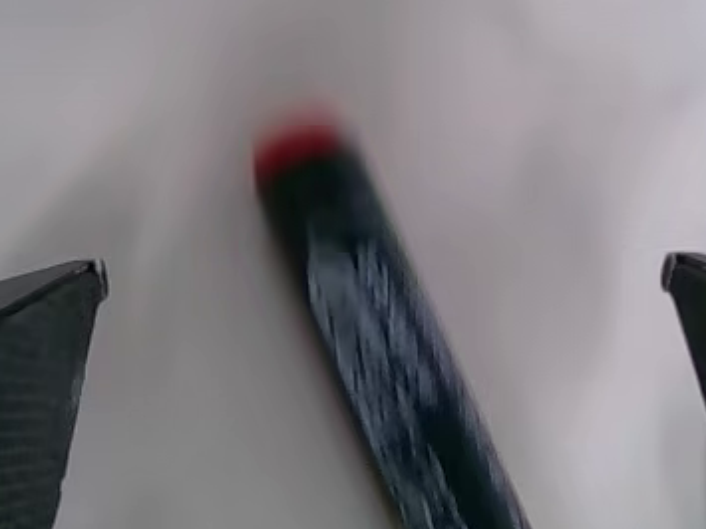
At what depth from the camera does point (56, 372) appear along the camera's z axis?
88mm

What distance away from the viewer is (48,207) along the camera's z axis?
5.42 inches

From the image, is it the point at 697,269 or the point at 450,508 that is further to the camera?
the point at 450,508

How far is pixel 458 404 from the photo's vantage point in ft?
0.458

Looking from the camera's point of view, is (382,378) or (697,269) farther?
(382,378)

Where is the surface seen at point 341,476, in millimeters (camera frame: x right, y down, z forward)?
(-2, 37, 140)

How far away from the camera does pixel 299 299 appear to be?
5.87 inches

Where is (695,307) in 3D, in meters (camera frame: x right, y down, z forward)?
(0.042, 0.005, 0.097)

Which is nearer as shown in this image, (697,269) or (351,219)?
(697,269)

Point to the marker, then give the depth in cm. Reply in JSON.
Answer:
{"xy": [386, 420], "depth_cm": 13.8}

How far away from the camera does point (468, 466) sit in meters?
0.137

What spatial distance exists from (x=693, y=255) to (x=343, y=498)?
0.239 ft

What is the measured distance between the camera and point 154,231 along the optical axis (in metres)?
0.143

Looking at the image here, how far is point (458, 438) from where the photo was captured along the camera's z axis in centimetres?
13.8

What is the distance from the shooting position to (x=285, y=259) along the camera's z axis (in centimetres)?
14.8

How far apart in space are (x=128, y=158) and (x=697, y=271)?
0.101m
